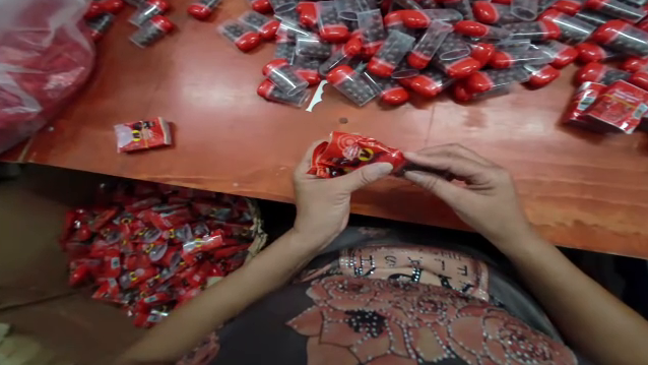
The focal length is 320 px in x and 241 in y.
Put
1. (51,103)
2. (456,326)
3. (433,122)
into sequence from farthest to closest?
(51,103) → (433,122) → (456,326)

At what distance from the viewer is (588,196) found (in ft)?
1.168

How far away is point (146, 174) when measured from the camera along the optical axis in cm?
46.1

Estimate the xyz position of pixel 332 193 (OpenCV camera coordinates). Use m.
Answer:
(0.008, 0.011, 0.284)

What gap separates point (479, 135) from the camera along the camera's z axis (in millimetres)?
381

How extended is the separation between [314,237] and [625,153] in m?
0.381

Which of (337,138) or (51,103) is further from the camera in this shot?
(51,103)

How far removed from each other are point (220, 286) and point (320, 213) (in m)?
0.131

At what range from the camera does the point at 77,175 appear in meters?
0.756

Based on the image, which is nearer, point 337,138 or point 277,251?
point 337,138

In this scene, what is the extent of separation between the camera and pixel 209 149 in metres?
0.441

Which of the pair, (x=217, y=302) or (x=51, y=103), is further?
(x=51, y=103)

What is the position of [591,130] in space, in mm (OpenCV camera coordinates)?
(320, -81, 354)

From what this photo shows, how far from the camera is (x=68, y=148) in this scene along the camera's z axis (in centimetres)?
49.0

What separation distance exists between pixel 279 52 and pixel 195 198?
0.397m

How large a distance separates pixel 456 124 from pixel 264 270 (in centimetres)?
30.7

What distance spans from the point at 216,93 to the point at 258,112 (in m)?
0.080

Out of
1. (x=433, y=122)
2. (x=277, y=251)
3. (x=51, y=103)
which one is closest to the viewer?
(x=277, y=251)

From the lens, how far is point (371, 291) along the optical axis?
9.48 inches

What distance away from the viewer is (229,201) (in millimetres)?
648

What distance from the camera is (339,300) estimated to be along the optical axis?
0.226 m

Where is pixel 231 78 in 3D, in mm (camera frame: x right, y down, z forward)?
(-136, -204, 456)

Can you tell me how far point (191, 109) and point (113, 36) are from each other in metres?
0.230
